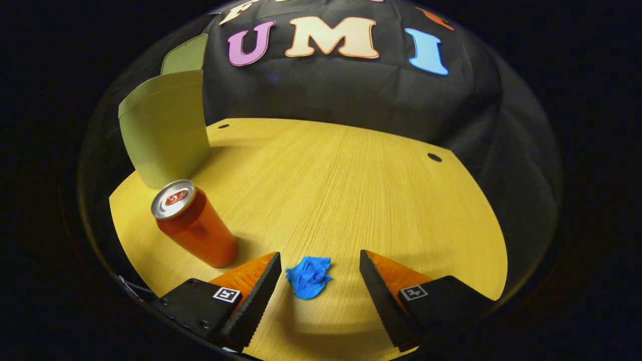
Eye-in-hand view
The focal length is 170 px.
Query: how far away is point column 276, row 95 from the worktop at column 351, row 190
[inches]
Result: Close to 23.6 inches.
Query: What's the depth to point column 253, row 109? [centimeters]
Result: Its depth is about 65.0 centimeters.
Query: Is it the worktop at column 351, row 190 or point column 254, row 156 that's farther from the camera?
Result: Point column 254, row 156.
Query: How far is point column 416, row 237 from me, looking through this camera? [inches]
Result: Roughly 8.2 inches.
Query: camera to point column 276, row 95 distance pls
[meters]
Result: I'd estimate 0.581 meters.
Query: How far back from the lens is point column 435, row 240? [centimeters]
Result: About 20.2 centimeters.
